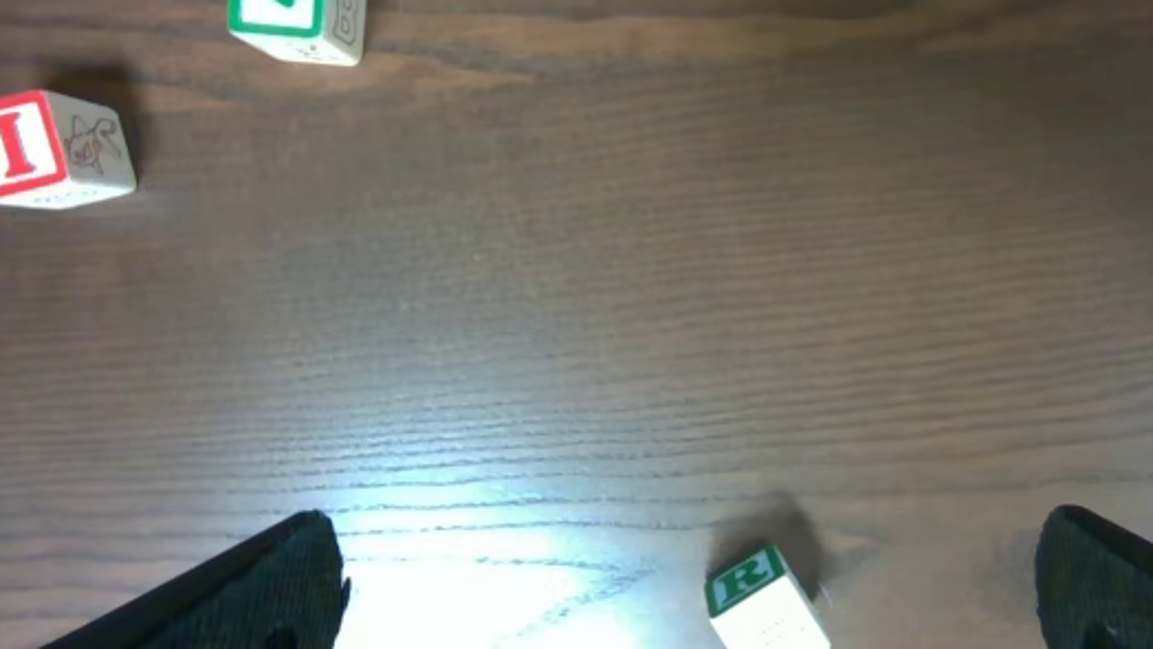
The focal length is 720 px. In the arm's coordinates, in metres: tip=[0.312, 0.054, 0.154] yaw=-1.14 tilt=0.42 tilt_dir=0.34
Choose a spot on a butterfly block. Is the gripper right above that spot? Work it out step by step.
Butterfly block: at (56, 159)
Where the gripper would land: (662, 394)
Error right in the image ≈ -0.189 m
Error up in the image ≈ 0.077 m
Image right, in the arm's axes = (cos(yaw), sin(yaw)) = (cos(-1.14), sin(-1.14)) = (0.418, -0.909)
Image up, in the arm's axes = (-sin(yaw), cos(yaw)) = (0.909, 0.418)
Move = error right × image right + error up × image up = -0.189 × (0.418, -0.909) + 0.077 × (0.909, 0.418) = (-0.009, 0.204) m
New position = tip + move = (0.312, 0.054) + (-0.009, 0.204) = (0.303, 0.258) m
Length of the move = √((-0.009)² + 0.204²) = 0.204 m
Lined up (within 0.02 m)? 0.204 ≥ 0.02, so no
